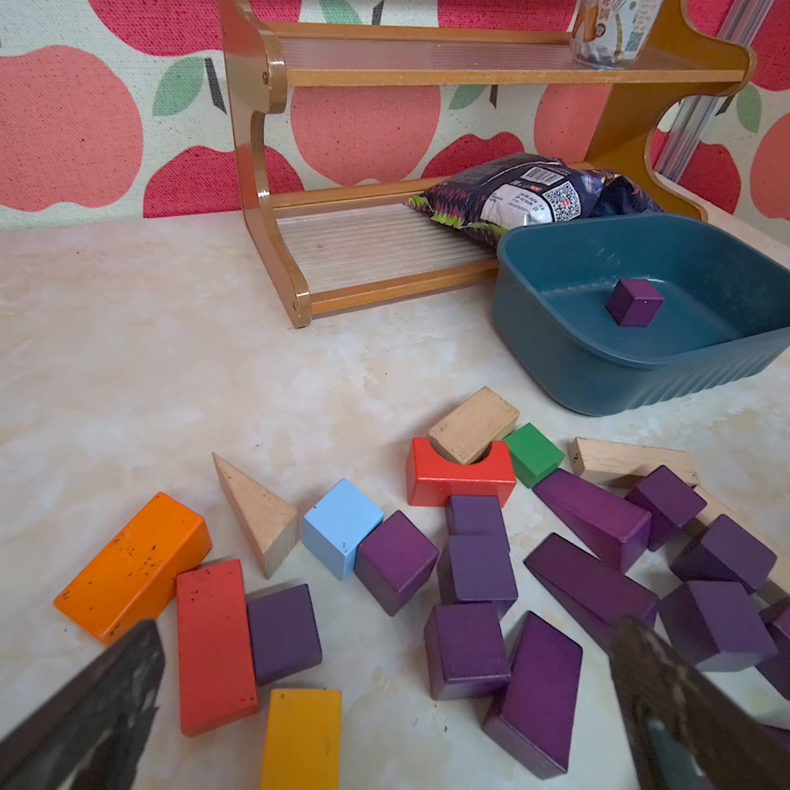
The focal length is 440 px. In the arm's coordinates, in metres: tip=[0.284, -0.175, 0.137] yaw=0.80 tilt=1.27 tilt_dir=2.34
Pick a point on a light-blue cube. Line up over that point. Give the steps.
Light-blue cube: at (343, 519)
Going straight down, the gripper lands at: (350, 748)
Error right in the image ≈ -0.009 m
Error up in the image ≈ 0.081 m
Image right, in the arm's axes = (cos(yaw), sin(yaw)) = (cos(0.80), sin(0.80)) = (0.697, 0.717)
Image up, in the arm's axes = (-sin(yaw), cos(yaw)) = (-0.717, 0.697)
Move = error right × image right + error up × image up = -0.009 × (0.697, 0.717) + 0.081 × (-0.717, 0.697) = (-0.064, 0.050) m
Target = tip + move = (0.284, -0.175) + (-0.064, 0.050) = (0.220, -0.125) m
Length of the move = √((-0.064)² + 0.050²) = 0.081 m
Already lined up (within 0.02 m)? 0.081 ≥ 0.02, so no
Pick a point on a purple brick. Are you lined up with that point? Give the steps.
Purple brick: at (606, 522)
Going straight down, the gripper lands at: (350, 748)
Error right in the image ≈ 0.137 m
Error up in the image ≈ 0.093 m
Image right, in the arm's axes = (cos(yaw), sin(yaw)) = (cos(0.80), sin(0.80)) = (0.697, 0.717)
Image up, in the arm's axes = (-sin(yaw), cos(yaw)) = (-0.717, 0.697)
Move = error right × image right + error up × image up = 0.137 × (0.697, 0.717) + 0.093 × (-0.717, 0.697) = (0.029, 0.163) m
Target = tip + move = (0.284, -0.175) + (0.029, 0.163) = (0.313, -0.012) m
Length of the move = √(0.029² + 0.163²) = 0.166 m
Lined up (within 0.02 m)? 0.166 ≥ 0.02, so no
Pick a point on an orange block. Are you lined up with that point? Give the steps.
Orange block: at (119, 594)
Going straight down, the gripper lands at: (350, 748)
Error right in the image ≈ -0.102 m
Error up in the image ≈ 0.043 m
Image right, in the arm's axes = (cos(yaw), sin(yaw)) = (cos(0.80), sin(0.80)) = (0.697, 0.717)
Image up, in the arm's axes = (-sin(yaw), cos(yaw)) = (-0.717, 0.697)
Move = error right × image right + error up × image up = -0.102 × (0.697, 0.717) + 0.043 × (-0.717, 0.697) = (-0.102, -0.043) m
Target = tip + move = (0.284, -0.175) + (-0.102, -0.043) = (0.182, -0.218) m
Length of the move = √((-0.102)² + (-0.043)²) = 0.111 m
Lined up (within 0.02 m)? 0.111 ≥ 0.02, so no
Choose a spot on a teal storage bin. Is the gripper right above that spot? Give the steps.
Teal storage bin: at (738, 308)
Going straight down, the gripper lands at: (350, 748)
Error right in the image ≈ 0.317 m
Error up in the image ≈ 0.282 m
Image right, in the arm's axes = (cos(yaw), sin(yaw)) = (cos(0.80), sin(0.80)) = (0.697, 0.717)
Image up, in the arm's axes = (-sin(yaw), cos(yaw)) = (-0.717, 0.697)
Move = error right × image right + error up × image up = 0.317 × (0.697, 0.717) + 0.282 × (-0.717, 0.697) = (0.019, 0.424) m
Target = tip + move = (0.284, -0.175) + (0.019, 0.424) = (0.303, 0.249) m
Length of the move = √(0.019² + 0.424²) = 0.424 m
Lined up (within 0.02 m)? 0.424 ≥ 0.02, so no
